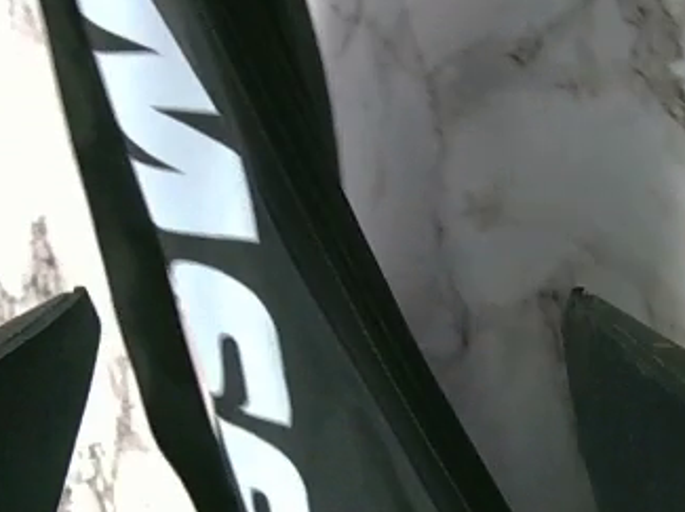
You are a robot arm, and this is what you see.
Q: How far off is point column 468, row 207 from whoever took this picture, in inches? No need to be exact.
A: 12 inches
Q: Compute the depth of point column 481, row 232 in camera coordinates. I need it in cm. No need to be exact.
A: 31 centimeters
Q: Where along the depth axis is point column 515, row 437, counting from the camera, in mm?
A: 318 millimeters
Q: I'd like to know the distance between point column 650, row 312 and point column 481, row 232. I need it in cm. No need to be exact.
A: 7 centimeters
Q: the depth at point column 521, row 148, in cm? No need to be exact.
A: 29 centimeters
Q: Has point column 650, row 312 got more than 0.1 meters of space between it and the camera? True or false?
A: True
